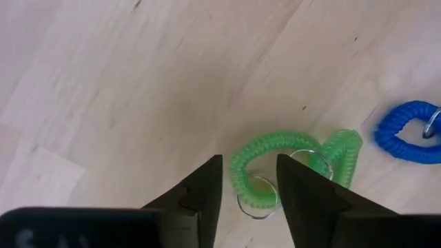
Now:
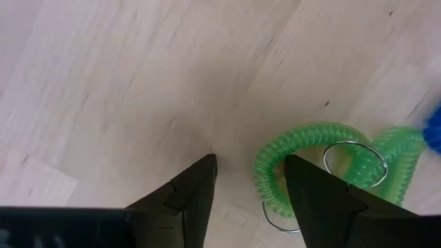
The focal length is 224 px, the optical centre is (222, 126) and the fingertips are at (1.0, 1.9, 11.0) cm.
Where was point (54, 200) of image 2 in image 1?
[61, 185]
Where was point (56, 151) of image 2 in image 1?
[64, 143]
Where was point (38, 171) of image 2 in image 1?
[47, 160]
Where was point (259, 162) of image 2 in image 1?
[234, 162]
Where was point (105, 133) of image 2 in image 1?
[111, 128]
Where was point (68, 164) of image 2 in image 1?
[75, 155]
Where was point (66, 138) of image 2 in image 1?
[74, 132]
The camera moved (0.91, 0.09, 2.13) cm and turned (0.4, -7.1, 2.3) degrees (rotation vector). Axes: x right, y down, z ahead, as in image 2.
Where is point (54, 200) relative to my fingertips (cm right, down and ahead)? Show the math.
In image 1: (61, 185)
Lens distortion: small
Corrected for the turn = (61, 185) rotated by (-0.4, 7.1, -2.3) degrees = (102, 188)
Disparity in x = 102 - 54 = 48 px
Pixels from centre = 102 - 222 = -120 px
Depth = (focal length × move right - pixels from centre × move ahead) / disparity = (224 × 0.91 - (-120) × 2.13) / 48 = (203.84 - (-255.6)) / 48 = 459.44 / 48 = 9.6 cm
Right of the camera = (x - centre x) × depth / focal length = (54 - 222) × 9.6 / 224 = -7.2 cm
Down from the camera = (y - centre y) × depth / focal length = (200 - 126) × 9.6 / 224 = 3.2 cm
From the fingertips = (right, down, depth) - fingertips = (-7.2, 3.2, 9.6) - (1.0, 1.9, 11.0) = (-8.2, 1.3, -1.4) cm
Is that point where the fingertips would close? no
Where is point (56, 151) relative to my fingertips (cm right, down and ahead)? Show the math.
In image 1: (64, 143)
Lens distortion: small
Corrected for the turn = (64, 143) rotated by (-0.4, 7.1, -2.3) degrees = (103, 149)
Disparity in x = 103 - 56 = 47 px
Pixels from centre = 103 - 222 = -119 px
Depth = (focal length × move right - pixels from centre × move ahead) / disparity = (224 × 0.91 - (-119) × 2.13) / 47 = (203.84 - (-253.47)) / 47 = 457.31 / 47 = 9.7 cm
Right of the camera = (x - centre x) × depth / focal length = (56 - 222) × 9.7 / 224 = -7.2 cm
Down from the camera = (y - centre y) × depth / focal length = (151 - 126) × 9.7 / 224 = 1.1 cm
From the fingertips = (right, down, depth) - fingertips = (-7.2, 1.1, 9.7) - (1.0, 1.9, 11.0) = (-8.2, -0.8, -1.3) cm
Is that point where the fingertips would close? no
